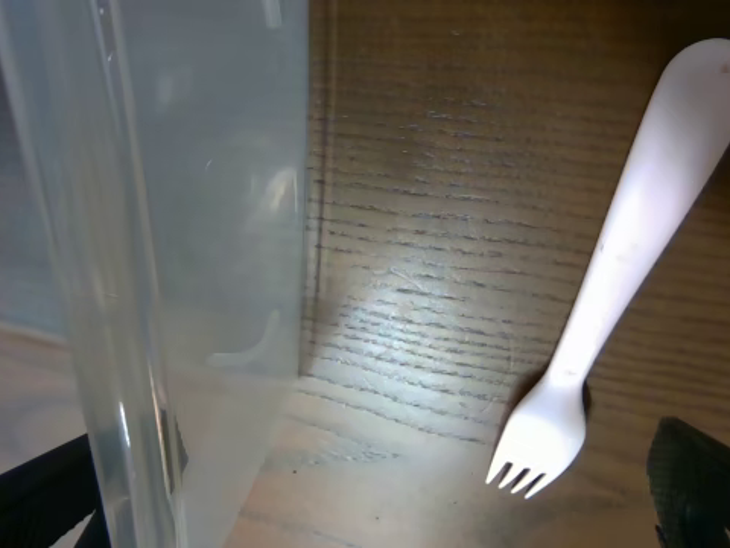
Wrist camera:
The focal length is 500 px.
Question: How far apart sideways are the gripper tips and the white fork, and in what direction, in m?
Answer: Right by 0.060 meters.

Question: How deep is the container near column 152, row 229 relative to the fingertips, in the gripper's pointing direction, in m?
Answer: Around 0.079 meters.

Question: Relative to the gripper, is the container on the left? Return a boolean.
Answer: True

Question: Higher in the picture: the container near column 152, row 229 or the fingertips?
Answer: The container near column 152, row 229.

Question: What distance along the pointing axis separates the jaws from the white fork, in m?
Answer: Around 0.057 meters.

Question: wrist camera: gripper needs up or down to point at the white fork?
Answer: Up.

